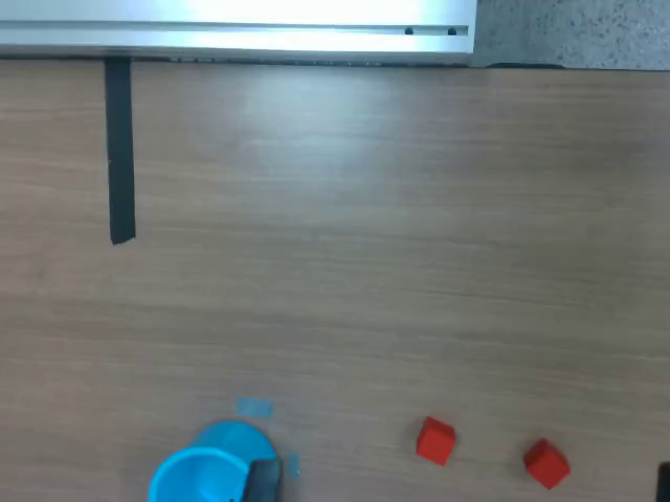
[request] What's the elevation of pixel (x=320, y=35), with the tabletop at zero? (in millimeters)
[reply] 59 mm
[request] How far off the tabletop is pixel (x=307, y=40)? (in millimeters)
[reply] 63 mm
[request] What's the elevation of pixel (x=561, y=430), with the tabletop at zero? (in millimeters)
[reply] 0 mm
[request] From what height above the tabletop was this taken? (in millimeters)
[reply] 529 mm
